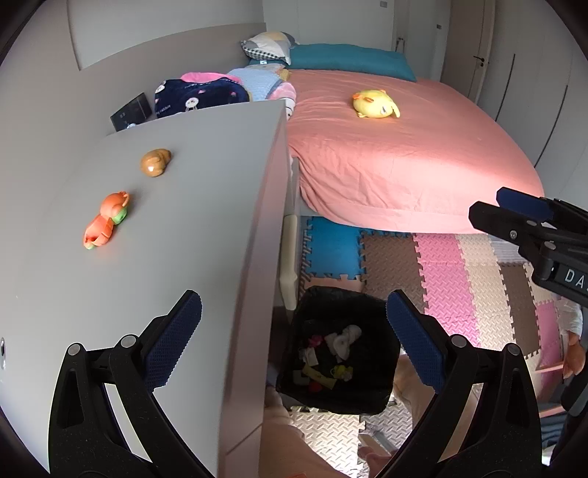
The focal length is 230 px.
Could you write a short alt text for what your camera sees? Black gripper fingers reach over a grey tabletop with small toys on it, with a bed and a patchwork of foam floor mats beyond.
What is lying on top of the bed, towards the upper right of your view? A yellow plush toy.
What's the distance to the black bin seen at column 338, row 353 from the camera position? From the lens, the black bin seen at column 338, row 353 is about 28.5in away.
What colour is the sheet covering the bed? The sheet on the bed is salmon pink.
